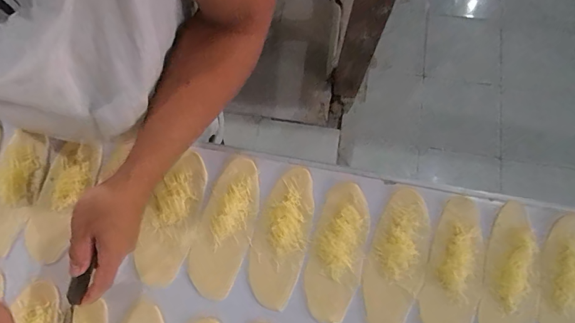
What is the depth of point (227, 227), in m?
0.488
